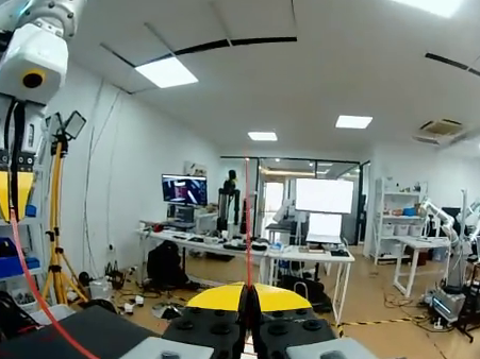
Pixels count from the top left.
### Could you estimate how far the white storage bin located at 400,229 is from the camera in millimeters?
3770 mm

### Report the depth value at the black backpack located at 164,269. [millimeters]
1993 mm

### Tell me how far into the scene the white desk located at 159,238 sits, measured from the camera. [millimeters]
2281 mm

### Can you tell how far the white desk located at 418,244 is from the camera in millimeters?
2221 mm

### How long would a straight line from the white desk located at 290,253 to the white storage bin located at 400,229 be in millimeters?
3211 mm

